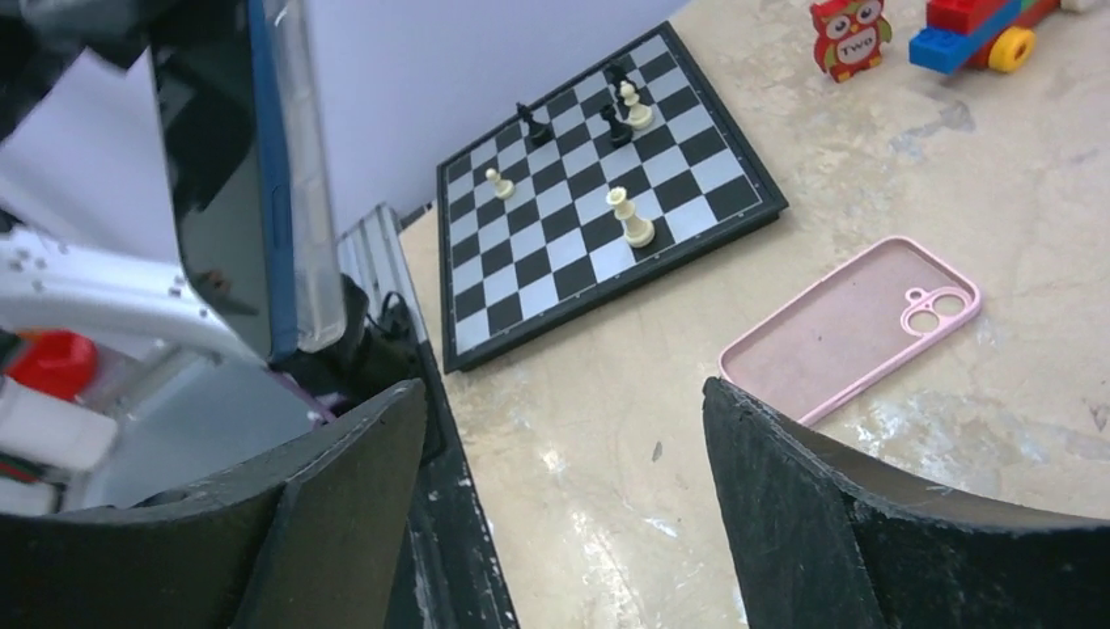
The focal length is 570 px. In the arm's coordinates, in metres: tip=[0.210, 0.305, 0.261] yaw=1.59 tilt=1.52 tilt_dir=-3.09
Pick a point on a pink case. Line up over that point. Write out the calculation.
Pink case: pixel (846, 333)
Going straight down, the gripper lands at: (770, 619)
Offset right in the image ≈ 0.088 m
Offset up in the image ≈ 0.154 m
Image right, in the arm's axes = (cos(yaw), sin(yaw)) = (cos(1.59), sin(1.59)) = (-0.019, 1.000)
Image up, in the arm's axes = (-sin(yaw), cos(yaw)) = (-1.000, -0.019)
Move = offset right × image right + offset up × image up = 0.088 × (-0.019, 1.000) + 0.154 × (-1.000, -0.019) = (-0.156, 0.085) m
Target = tip + move = (0.210, 0.305) + (-0.156, 0.085) = (0.054, 0.390) m
Length of the move = √((-0.156)² + 0.085²) = 0.178 m
Lined up before the move (within 0.02 m)? 0.178 ≥ 0.02, so no
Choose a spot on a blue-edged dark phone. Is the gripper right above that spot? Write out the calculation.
Blue-edged dark phone: pixel (210, 38)
Going straight down, the gripper lands at: (770, 619)
Offset right in the image ≈ -0.050 m
Offset up in the image ≈ 0.076 m
Image right, in the arm's axes = (cos(yaw), sin(yaw)) = (cos(1.59), sin(1.59)) = (-0.019, 1.000)
Image up, in the arm's axes = (-sin(yaw), cos(yaw)) = (-1.000, -0.019)
Move = offset right × image right + offset up × image up = -0.050 × (-0.019, 1.000) + 0.076 × (-1.000, -0.019) = (-0.075, -0.051) m
Target = tip + move = (0.210, 0.305) + (-0.075, -0.051) = (0.135, 0.254) m
Length of the move = √((-0.075)² + (-0.051)²) = 0.091 m
Lined up (within 0.02 m)? 0.091 ≥ 0.02, so no
